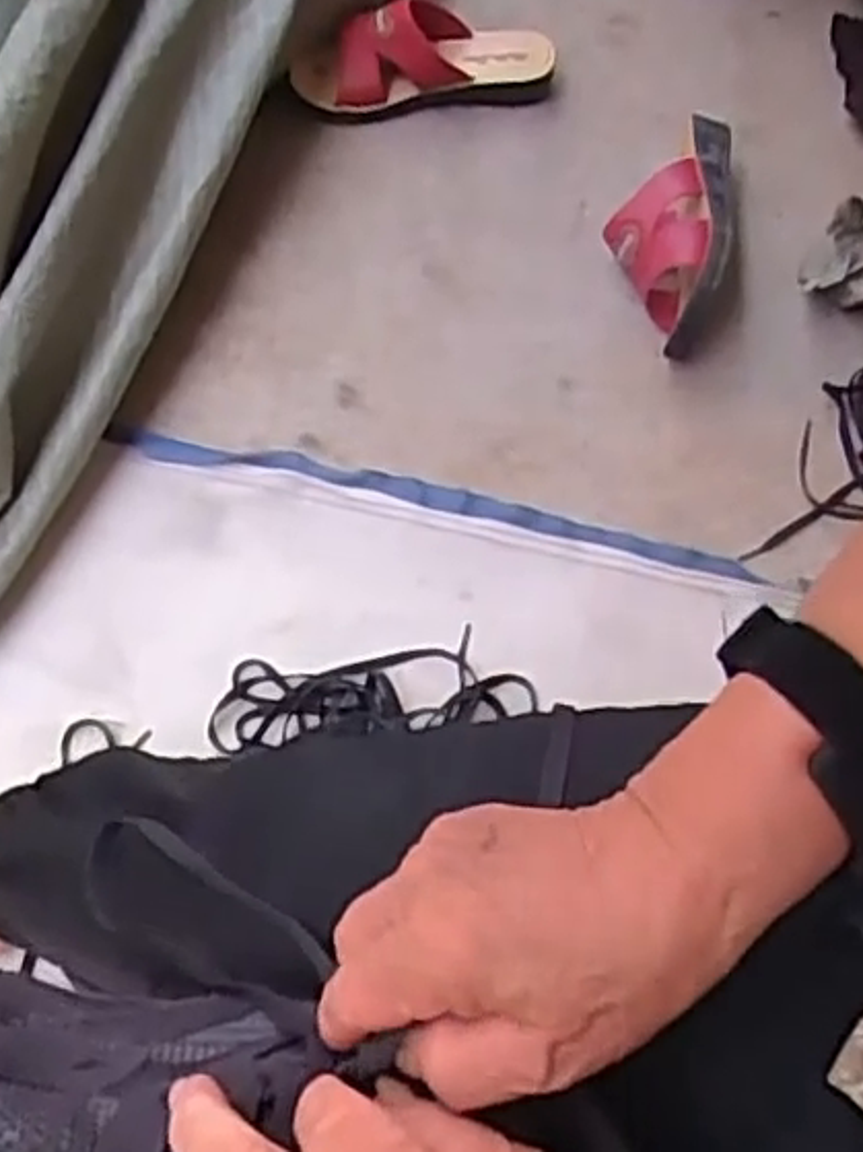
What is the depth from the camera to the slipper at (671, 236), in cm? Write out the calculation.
Edges: (692, 115), (691, 350)
Physical size across the view ≈ 18.9 cm
Size in pixels = √((692 - 691)² + (350 - 115)²) = 235 px
Focal length ≈ 1200 px
Distance from the camera = focal length × physical size / size in pixels = 1200 × 18.9 / 235 = 96.5 cm
